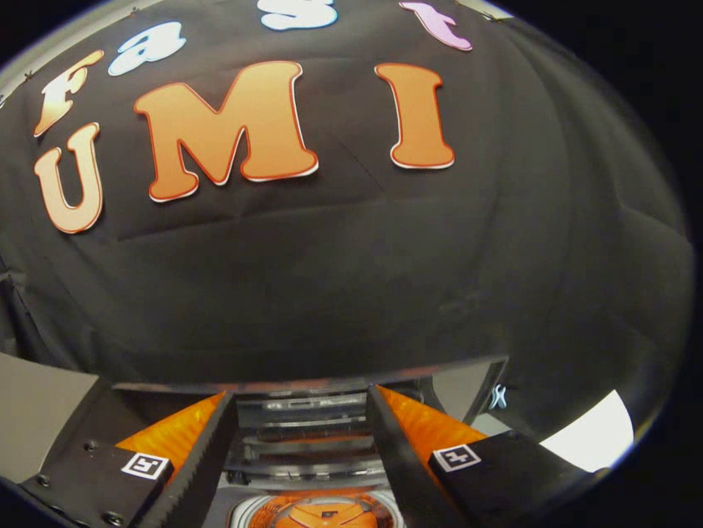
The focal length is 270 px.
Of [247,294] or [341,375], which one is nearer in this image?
[247,294]

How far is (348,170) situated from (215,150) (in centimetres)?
29.3

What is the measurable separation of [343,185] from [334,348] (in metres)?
0.49

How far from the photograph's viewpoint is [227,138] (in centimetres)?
47.1

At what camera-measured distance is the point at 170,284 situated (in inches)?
22.30

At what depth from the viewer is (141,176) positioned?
451mm

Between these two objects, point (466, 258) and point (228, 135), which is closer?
point (228, 135)

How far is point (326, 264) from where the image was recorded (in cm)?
62.5

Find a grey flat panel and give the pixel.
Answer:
(16, 410)

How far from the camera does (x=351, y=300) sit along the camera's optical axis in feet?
2.21

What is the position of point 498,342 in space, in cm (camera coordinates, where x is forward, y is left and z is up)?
(88.0, -58.4, -32.4)

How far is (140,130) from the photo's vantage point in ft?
1.32

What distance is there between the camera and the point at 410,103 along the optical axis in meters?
0.52

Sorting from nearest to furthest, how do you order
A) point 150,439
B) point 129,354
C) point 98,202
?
point 150,439, point 98,202, point 129,354

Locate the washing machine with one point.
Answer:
(215, 523)

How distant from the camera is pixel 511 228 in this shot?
2.288 feet

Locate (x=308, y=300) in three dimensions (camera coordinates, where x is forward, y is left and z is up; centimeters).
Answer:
(65.1, 10.6, -10.3)

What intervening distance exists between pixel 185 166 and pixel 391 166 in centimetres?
45.8

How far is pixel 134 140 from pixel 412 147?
0.66 meters
